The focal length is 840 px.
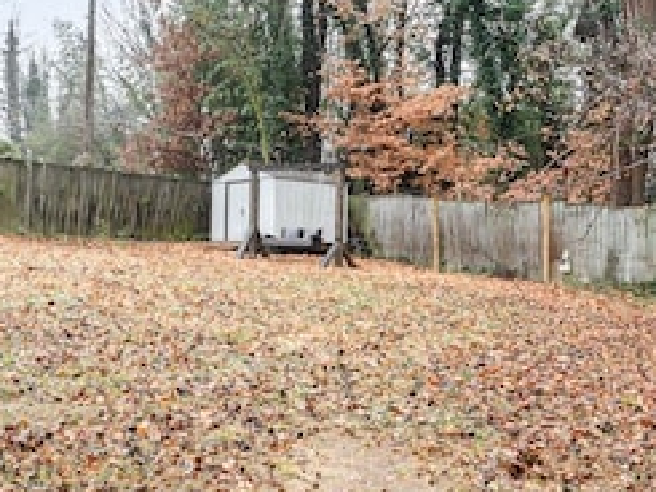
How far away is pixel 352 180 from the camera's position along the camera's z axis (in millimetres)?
16508

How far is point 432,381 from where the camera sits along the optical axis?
19.1ft

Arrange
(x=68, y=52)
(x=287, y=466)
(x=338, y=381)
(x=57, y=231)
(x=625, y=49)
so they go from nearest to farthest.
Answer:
(x=287, y=466)
(x=338, y=381)
(x=625, y=49)
(x=57, y=231)
(x=68, y=52)

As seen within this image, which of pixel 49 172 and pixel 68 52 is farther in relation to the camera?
pixel 68 52

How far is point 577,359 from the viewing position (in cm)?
672

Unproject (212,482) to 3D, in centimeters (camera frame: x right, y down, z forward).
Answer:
(-51, 103, 395)

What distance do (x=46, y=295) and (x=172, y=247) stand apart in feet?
25.2

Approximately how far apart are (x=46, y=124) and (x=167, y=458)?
2477 centimetres

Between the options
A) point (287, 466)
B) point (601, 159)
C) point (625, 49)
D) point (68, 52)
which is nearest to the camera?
point (287, 466)

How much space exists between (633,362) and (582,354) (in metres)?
0.40

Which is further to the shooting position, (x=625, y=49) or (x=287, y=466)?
(x=625, y=49)

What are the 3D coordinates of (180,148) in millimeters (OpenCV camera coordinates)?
(-3361, -2303, 19225)

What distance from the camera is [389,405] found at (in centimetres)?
525

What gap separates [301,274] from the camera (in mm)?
11570

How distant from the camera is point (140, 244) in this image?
15.7m

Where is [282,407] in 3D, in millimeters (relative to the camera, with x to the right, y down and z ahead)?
(-255, 911, 5058)

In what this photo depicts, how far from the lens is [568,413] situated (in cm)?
526

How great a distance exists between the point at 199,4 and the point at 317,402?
1415 centimetres

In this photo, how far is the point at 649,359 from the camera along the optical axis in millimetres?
6893

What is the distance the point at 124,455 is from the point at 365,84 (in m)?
12.9

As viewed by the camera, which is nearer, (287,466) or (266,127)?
(287,466)

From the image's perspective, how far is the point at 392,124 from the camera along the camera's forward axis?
51.3ft

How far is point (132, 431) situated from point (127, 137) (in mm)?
17841
